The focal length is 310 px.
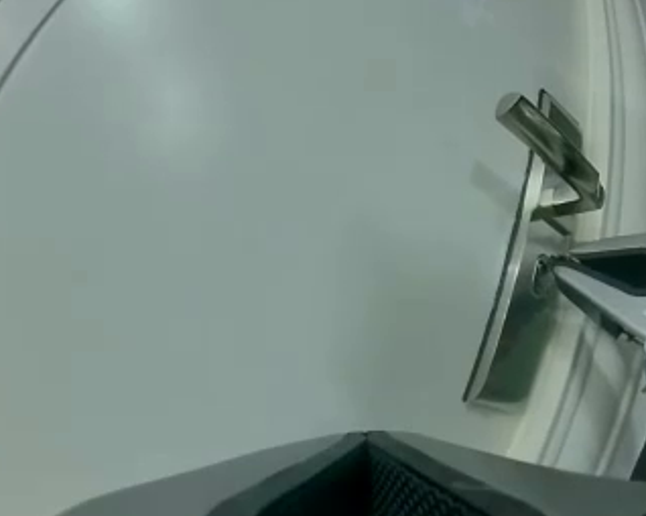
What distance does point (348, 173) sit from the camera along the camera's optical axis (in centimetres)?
21.2

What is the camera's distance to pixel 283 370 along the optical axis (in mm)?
194

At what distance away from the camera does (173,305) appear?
0.183 m

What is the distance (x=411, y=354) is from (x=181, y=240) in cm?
17.6

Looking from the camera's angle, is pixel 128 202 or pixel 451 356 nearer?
pixel 128 202

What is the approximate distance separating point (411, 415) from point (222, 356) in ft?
0.480

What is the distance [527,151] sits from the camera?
25.3 cm

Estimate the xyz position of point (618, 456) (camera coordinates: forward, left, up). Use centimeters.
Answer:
(21.3, -33.6, -22.6)

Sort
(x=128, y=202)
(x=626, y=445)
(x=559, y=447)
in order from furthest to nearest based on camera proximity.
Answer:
(x=626, y=445) → (x=559, y=447) → (x=128, y=202)

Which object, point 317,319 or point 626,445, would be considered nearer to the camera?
point 317,319

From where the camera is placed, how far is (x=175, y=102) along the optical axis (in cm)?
19.0

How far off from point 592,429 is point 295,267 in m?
0.322

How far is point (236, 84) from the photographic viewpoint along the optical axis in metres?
0.199

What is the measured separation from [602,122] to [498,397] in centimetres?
34.0

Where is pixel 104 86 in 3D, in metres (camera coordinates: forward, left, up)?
(0.180, 0.152, 0.119)

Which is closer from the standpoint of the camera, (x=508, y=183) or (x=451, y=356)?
(x=451, y=356)

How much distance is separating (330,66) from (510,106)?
0.132m

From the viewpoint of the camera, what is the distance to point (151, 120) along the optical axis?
0.610 ft

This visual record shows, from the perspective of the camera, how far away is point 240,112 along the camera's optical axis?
199 mm

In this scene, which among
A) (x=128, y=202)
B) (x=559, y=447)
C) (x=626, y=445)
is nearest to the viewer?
(x=128, y=202)

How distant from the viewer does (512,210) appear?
0.243m

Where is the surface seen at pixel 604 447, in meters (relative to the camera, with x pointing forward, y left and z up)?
(0.200, -0.283, -0.192)

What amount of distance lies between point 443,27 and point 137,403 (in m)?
0.392
